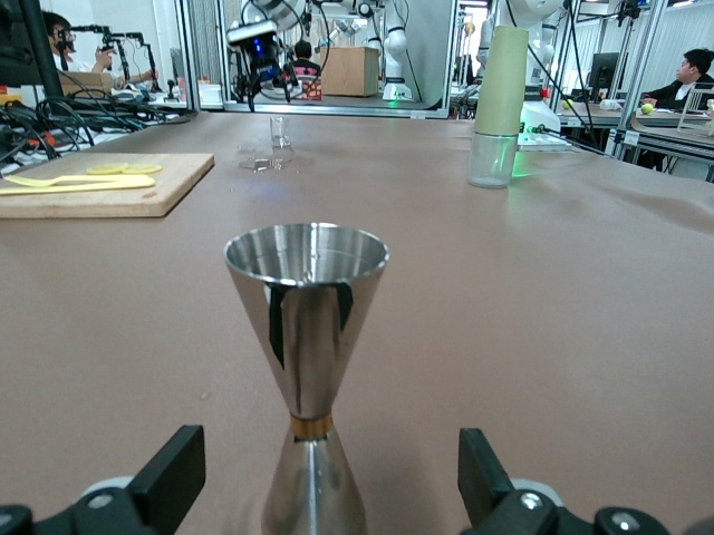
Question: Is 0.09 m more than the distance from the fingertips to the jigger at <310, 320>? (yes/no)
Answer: yes

